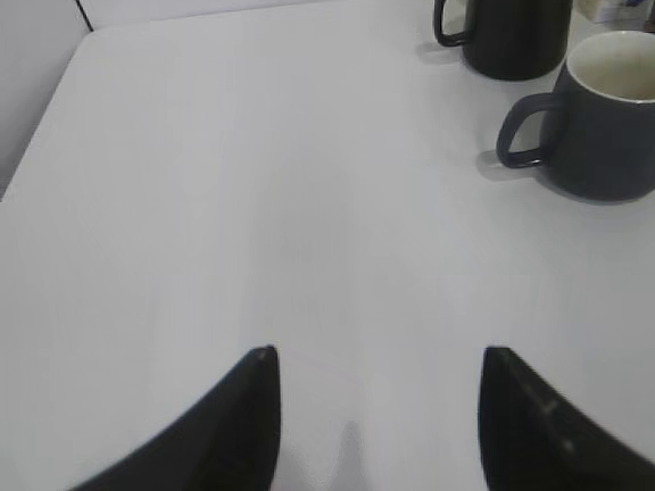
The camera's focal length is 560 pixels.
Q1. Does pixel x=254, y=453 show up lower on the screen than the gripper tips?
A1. Yes.

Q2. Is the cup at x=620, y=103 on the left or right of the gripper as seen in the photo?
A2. The answer is right.

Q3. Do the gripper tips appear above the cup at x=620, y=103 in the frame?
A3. No.

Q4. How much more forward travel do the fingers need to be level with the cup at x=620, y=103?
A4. About 23.1 cm, forward only.

